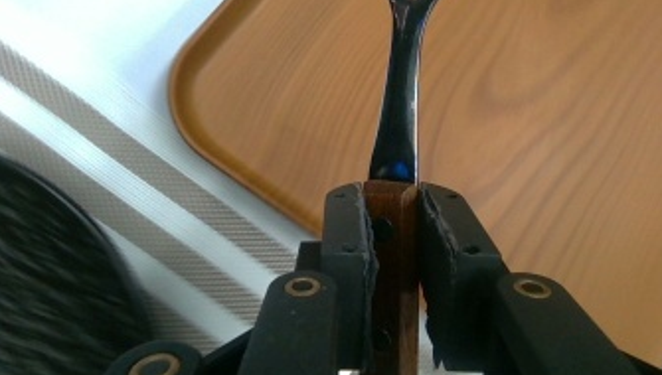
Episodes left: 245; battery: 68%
**From the point at (400, 85), how far is the surface at (208, 129)? Give it in inches. Just the number.**
4

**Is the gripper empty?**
No, it is holding a utensil by its handle.

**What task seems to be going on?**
Moving a utensil over a tray

**Depth reading at the point at (400, 85)? Give it in inches. Just the number.**
4

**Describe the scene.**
A black gripper holds a utensil with a brown wooden handle and a shiny metal neck. Behind it is a wood-grain tray with a rounded corner, resting on a white and grey-beige striped surface. A dark, round-edged object is partly visible at the left.

**Order the surface at (512, 344) and the surface at (107, 299) by distance to the camera: which is closest?**
surface at (512, 344)

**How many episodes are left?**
There are 245 episodes left.

**Guess how far the surface at (253, 143) is from the lens. Give it in inches. Just the number.**
7

